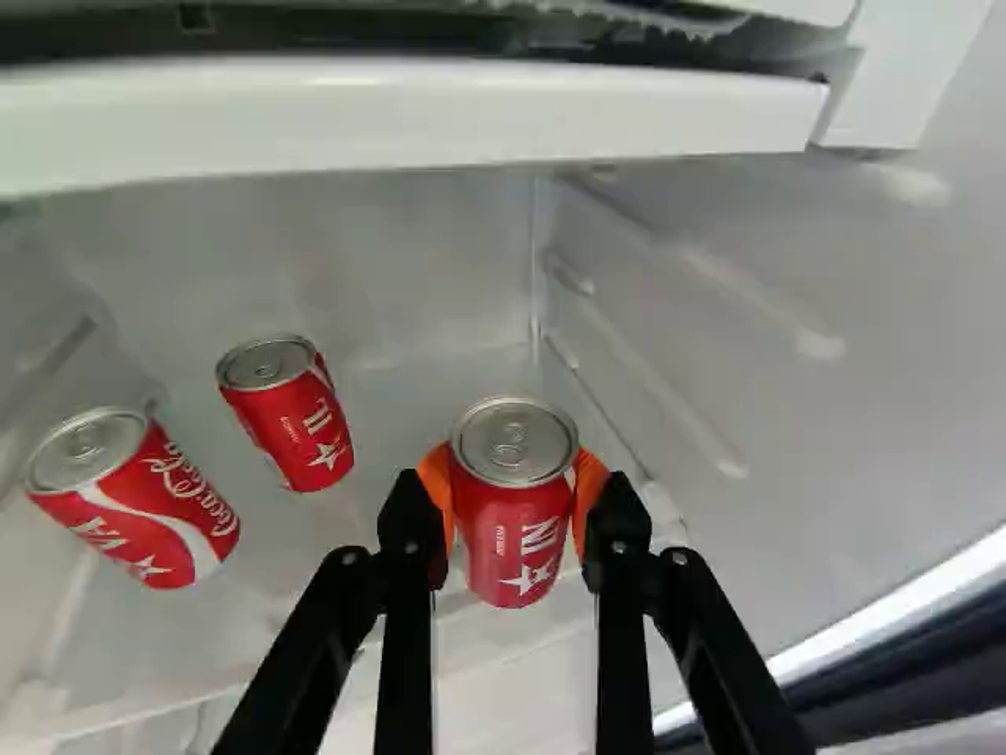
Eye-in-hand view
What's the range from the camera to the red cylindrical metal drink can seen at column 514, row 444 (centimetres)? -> Approx. 17.7 cm
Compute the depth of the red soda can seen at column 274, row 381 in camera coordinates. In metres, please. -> Approx. 0.223 m
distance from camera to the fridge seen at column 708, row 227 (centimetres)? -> Approx. 19.9 cm
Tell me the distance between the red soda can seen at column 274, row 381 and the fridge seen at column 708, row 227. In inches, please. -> Approx. 10.3 in
